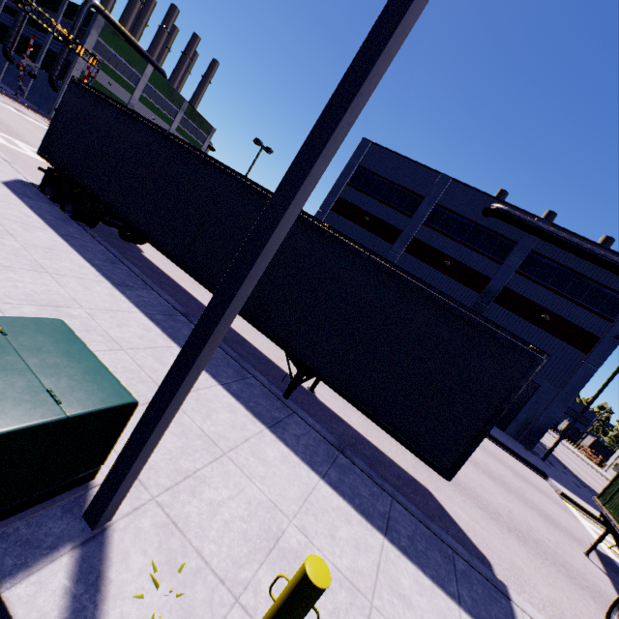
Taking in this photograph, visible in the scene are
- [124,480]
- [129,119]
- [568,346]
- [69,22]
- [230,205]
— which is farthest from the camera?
[69,22]

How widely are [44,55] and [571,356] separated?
240 feet

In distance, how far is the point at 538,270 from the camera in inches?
922

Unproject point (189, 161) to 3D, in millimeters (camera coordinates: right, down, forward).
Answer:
(-3204, -3950, 8234)

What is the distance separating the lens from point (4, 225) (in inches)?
263

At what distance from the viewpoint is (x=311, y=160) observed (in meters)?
2.20

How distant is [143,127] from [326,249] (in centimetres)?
680

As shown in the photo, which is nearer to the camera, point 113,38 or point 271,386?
point 271,386

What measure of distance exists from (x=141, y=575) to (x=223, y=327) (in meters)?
2.20

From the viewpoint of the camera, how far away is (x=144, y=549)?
9.06 feet

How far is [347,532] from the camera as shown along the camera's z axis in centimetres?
442

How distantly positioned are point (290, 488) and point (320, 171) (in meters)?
4.30

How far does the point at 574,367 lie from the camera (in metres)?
22.2

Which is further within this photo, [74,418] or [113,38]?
[113,38]

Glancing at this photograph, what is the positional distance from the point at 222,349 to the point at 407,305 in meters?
4.38

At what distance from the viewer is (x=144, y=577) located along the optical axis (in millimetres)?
2580

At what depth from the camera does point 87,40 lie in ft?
136

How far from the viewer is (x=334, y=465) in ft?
18.9

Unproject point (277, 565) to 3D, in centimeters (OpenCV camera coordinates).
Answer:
(-35, 277, 336)

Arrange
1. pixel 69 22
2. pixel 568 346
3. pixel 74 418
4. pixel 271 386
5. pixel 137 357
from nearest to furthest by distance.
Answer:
1. pixel 74 418
2. pixel 137 357
3. pixel 271 386
4. pixel 568 346
5. pixel 69 22

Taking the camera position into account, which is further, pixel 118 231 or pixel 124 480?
pixel 118 231

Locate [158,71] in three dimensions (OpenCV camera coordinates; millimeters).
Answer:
(-24942, -39286, 51000)

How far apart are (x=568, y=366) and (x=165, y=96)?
67.0 meters
